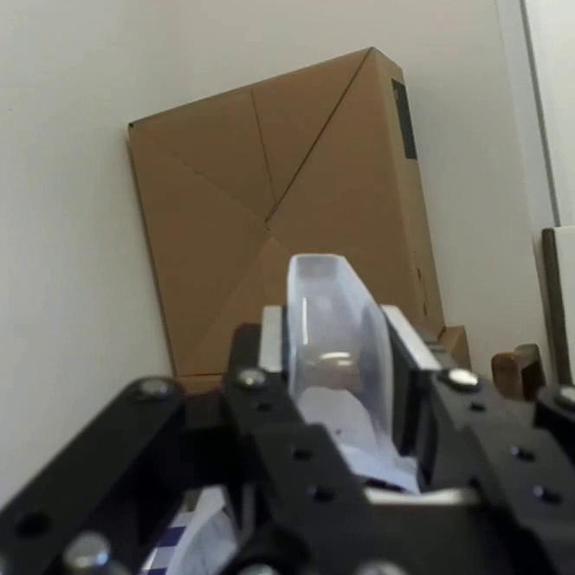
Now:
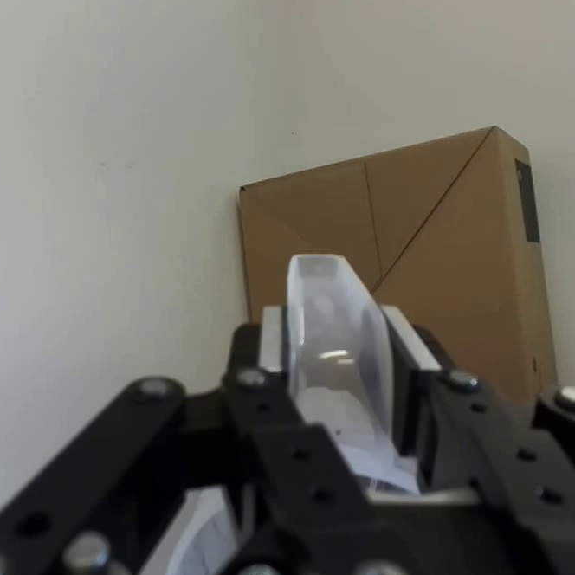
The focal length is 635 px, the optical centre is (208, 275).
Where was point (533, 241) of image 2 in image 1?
[411, 157]
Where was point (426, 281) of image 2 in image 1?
[318, 205]
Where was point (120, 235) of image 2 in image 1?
[7, 184]
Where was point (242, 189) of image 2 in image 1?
[131, 125]
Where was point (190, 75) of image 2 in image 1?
[62, 6]
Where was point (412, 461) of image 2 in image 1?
moved
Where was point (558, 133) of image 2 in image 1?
[428, 52]
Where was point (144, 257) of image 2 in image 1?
[35, 206]
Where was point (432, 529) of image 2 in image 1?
on the gripper
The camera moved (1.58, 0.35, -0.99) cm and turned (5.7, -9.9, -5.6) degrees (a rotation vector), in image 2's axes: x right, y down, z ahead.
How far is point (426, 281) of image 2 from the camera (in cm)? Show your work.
Match in image 1: (318, 205)
Lens distortion: small
Corrected for the turn = (318, 205) rotated by (-5.7, 9.9, 5.6) degrees = (438, 284)
Disparity in x = 438 − 426 = 12 px
Pixels from centre = 438 − 208 = 230 px
Depth = (focal length × move right − pixels from centre × move ahead) / disparity = (635 × 1.58 − 230 × (-0.99)) / 12 = (1003.3 − (-227.7)) / 12 = 1231 / 12 = 102.6 cm
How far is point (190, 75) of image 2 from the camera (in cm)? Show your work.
Match in image 1: (62, 6)
Lens distortion: small
Corrected for the turn = (62, 6) rotated by (-5.7, 9.9, 5.6) degrees = (199, 75)
Disparity in x = 199 − 190 = 9 px, too small to triangulate
Depth ≈ 107.2 cm
